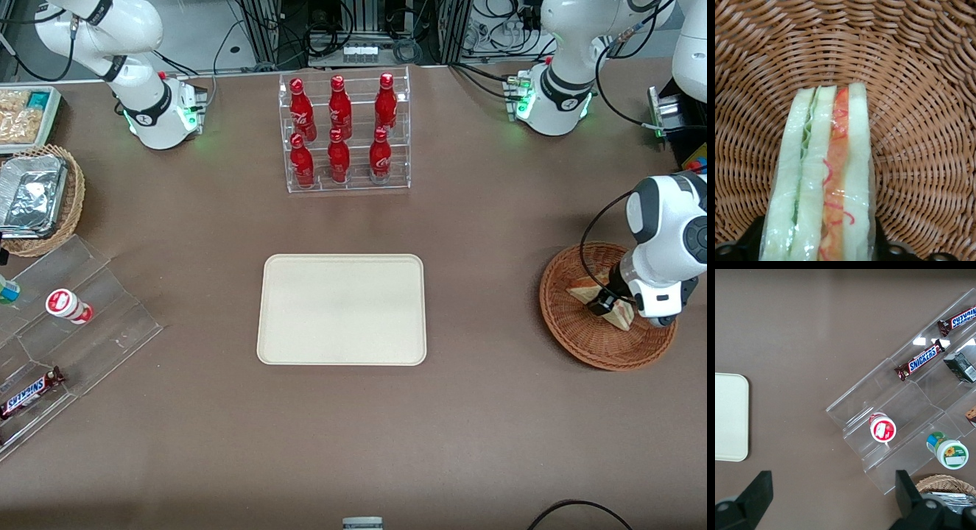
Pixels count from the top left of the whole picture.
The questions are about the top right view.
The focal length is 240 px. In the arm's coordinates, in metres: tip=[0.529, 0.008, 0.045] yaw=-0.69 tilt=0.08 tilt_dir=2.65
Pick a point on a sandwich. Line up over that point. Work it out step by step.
Sandwich: at (824, 176)
Where the gripper would land: (825, 206)
Gap right in the image ≈ 0.009 m
Gap up in the image ≈ 0.046 m
Image right, in the arm's axes = (cos(yaw), sin(yaw)) = (cos(-0.69), sin(-0.69)) = (0.771, -0.637)
Image up, in the arm's axes = (-sin(yaw), cos(yaw)) = (0.637, 0.771)
Move = gap right * image right + gap up * image up = 0.009 * (0.771, -0.637) + 0.046 * (0.637, 0.771) = (0.036, 0.030) m
New position = tip + move = (0.529, 0.008) + (0.036, 0.030) = (0.565, 0.038) m
Length of the move = sqrt(0.036^2 + 0.030^2) = 0.047 m
Lined up to begin with (within 0.02 m)? 0.047 >= 0.02, so no
